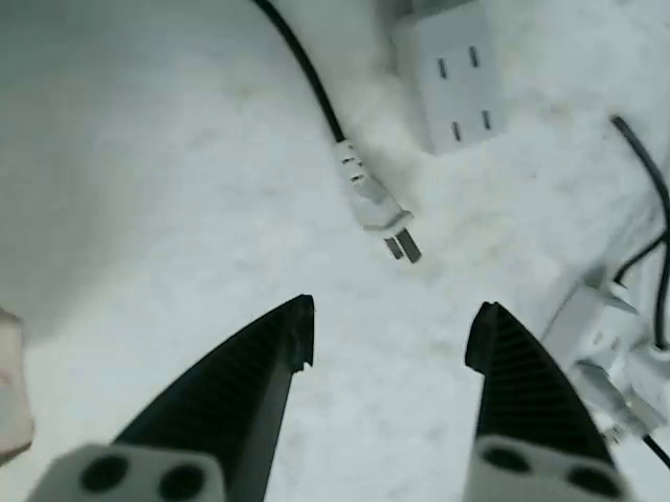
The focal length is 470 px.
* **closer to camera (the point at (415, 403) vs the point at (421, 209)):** the point at (421, 209)
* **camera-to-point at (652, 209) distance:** 240 mm
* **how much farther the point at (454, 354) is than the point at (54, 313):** 62 mm
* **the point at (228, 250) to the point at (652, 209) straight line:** 210 mm
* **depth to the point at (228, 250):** 189 mm
